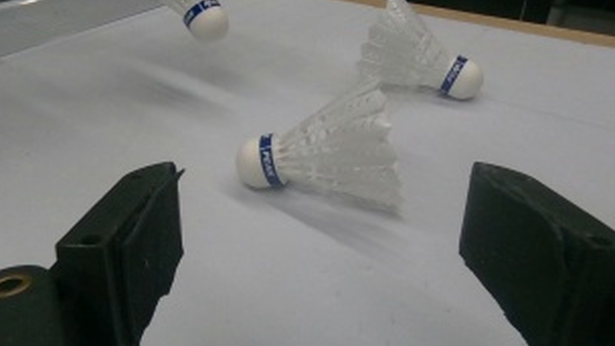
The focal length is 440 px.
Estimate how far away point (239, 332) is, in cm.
15.9
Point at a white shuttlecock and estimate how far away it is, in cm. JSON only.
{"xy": [407, 59], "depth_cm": 28.9}
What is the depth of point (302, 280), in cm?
17.7
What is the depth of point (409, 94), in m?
0.304
